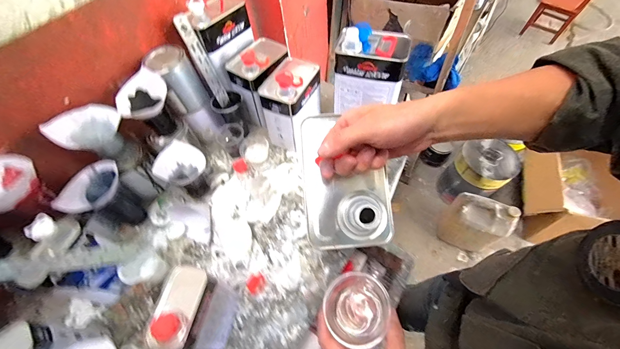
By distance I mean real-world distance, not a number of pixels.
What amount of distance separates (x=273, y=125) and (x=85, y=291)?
54.1 cm

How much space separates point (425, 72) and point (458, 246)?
918 millimetres

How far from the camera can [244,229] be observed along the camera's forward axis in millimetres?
616

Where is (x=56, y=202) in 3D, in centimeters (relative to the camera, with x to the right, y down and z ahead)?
(-51.4, 5.7, 54.0)

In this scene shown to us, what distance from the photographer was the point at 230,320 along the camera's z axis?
53.6 cm

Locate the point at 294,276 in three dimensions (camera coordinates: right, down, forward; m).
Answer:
(-0.035, 0.223, 0.581)

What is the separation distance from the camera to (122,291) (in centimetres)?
59.1

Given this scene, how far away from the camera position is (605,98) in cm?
24.8

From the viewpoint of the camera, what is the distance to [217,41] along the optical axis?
0.702 meters

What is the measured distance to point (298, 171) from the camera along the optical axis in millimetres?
728

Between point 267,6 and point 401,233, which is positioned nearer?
point 267,6

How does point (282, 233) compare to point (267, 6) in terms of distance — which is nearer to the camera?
point (282, 233)

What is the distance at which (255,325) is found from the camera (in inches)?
21.18

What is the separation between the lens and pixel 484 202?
3.758 feet

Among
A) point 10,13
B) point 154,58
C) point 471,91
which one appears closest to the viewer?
point 471,91

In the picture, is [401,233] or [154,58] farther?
[401,233]

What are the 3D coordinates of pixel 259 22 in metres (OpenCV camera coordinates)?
(-0.169, -0.513, 0.897)

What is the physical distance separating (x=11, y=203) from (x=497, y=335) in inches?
30.58

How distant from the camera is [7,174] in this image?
0.503 m

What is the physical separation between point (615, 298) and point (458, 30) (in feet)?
2.946

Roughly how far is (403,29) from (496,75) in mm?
1717

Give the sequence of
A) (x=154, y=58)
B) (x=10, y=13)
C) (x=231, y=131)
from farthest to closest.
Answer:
1. (x=231, y=131)
2. (x=154, y=58)
3. (x=10, y=13)

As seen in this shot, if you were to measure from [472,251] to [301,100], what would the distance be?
1.251m
